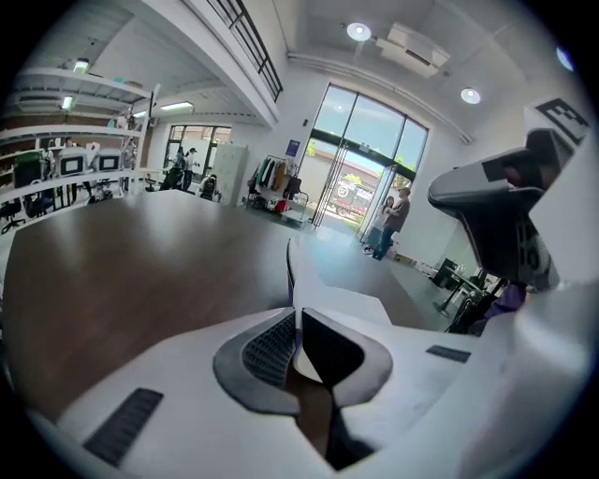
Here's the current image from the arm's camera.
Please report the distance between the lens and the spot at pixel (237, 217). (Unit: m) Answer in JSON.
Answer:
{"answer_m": 0.56}
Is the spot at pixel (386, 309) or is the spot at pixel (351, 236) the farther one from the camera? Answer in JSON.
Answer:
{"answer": "spot at pixel (351, 236)"}
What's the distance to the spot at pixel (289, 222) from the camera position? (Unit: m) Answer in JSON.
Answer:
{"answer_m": 3.52}
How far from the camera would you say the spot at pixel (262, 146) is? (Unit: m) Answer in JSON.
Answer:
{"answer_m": 3.37}
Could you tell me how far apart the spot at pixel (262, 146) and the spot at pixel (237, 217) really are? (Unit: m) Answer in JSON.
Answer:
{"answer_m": 3.81}
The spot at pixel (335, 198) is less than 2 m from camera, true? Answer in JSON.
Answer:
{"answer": false}
